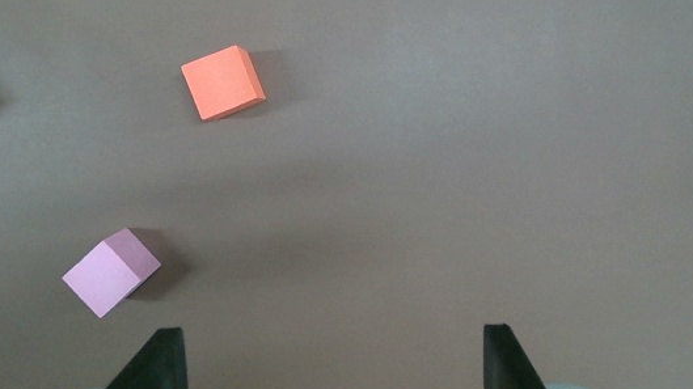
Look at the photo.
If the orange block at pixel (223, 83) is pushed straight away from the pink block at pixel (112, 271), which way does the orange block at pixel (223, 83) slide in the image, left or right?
right
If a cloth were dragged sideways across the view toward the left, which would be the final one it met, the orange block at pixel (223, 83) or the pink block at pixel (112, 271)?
the pink block
